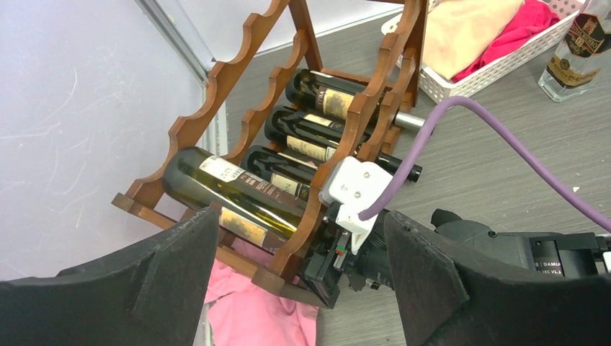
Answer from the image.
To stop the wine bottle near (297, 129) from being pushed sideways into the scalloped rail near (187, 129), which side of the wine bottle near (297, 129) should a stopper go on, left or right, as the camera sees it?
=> left
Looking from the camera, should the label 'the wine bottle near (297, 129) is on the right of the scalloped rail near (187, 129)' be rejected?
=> no
